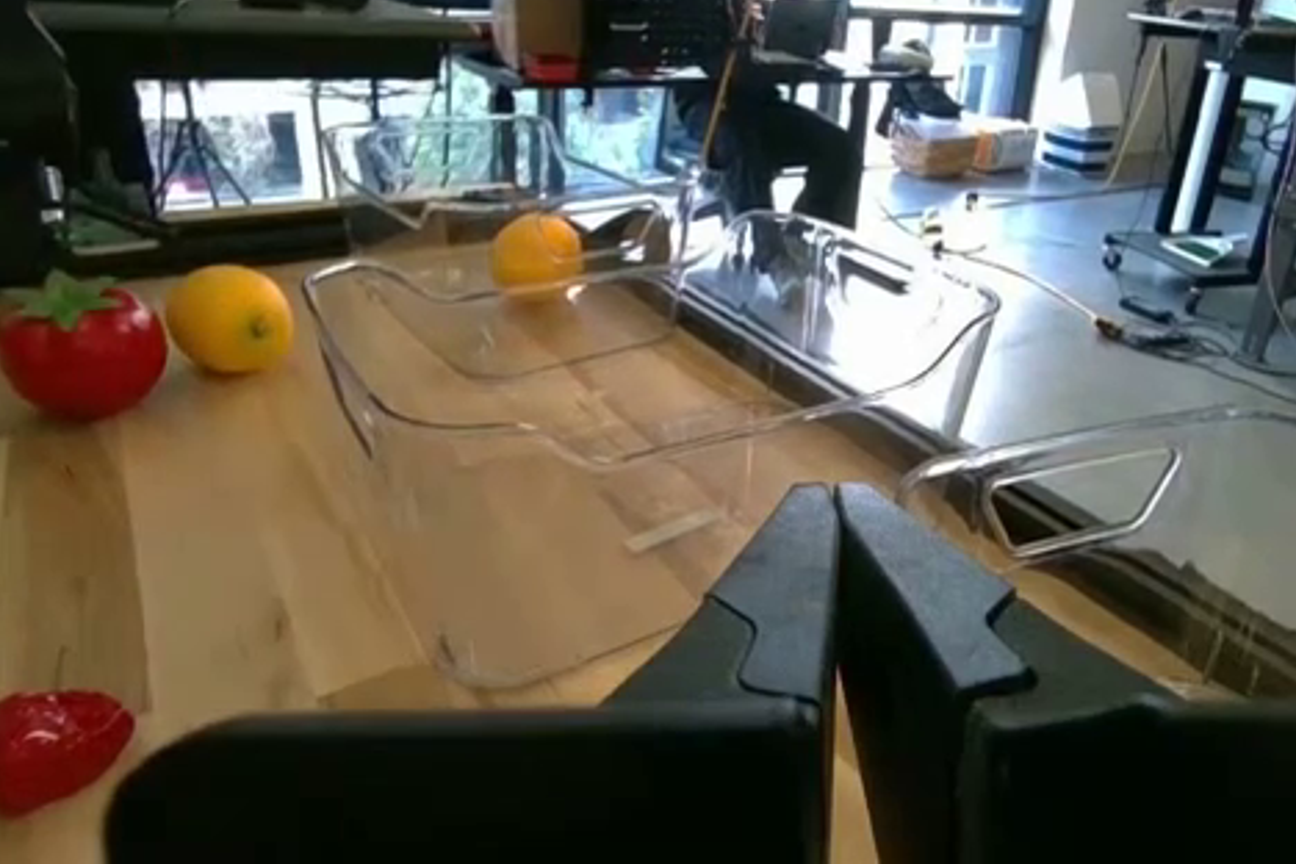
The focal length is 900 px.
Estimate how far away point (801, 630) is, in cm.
6.8
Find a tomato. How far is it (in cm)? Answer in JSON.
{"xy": [81, 347], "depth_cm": 42.0}
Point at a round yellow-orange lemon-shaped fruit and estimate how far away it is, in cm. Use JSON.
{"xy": [228, 314], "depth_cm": 48.0}
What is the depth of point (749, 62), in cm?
275.8
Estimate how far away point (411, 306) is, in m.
0.610
